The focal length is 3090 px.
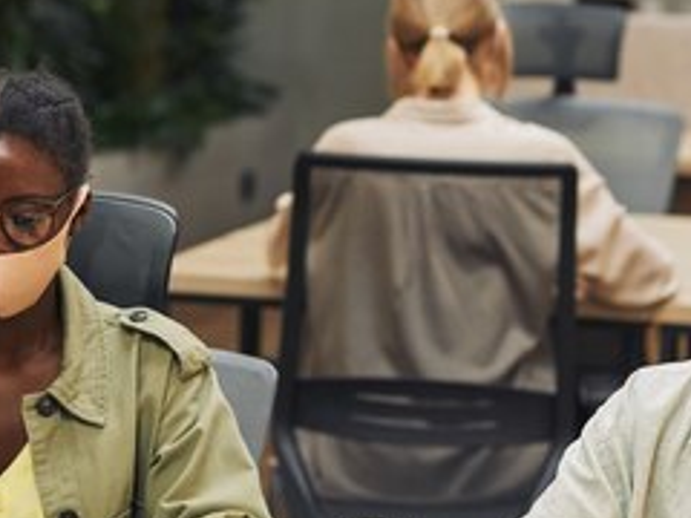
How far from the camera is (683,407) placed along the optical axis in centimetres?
264

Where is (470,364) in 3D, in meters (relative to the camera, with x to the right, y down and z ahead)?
(0.16, 0.14, 4.03)

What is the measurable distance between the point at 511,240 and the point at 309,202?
0.27 meters

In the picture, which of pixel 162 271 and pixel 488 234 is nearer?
pixel 162 271

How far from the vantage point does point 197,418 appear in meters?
2.84

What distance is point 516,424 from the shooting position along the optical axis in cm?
405

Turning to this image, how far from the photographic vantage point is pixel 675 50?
22.7 ft

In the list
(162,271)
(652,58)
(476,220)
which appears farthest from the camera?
(652,58)

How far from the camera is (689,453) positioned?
2.63m

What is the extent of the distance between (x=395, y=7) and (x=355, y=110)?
18.0ft

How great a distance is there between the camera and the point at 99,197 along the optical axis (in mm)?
3287

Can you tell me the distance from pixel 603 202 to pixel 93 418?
1.58 metres

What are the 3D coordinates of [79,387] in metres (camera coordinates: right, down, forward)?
(-0.24, 0.12, 2.80)

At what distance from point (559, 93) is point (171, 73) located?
3.51 m

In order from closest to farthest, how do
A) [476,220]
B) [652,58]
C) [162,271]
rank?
[162,271] < [476,220] < [652,58]

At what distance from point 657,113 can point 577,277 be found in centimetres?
131

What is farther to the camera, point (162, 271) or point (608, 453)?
point (162, 271)

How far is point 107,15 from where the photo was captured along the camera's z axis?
8.58 metres

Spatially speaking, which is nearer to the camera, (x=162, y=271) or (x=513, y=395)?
(x=162, y=271)

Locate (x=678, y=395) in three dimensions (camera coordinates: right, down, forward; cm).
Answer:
(28, 12, 265)

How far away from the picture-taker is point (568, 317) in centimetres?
399

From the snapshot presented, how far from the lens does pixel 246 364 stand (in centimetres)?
310

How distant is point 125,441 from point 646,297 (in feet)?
5.20
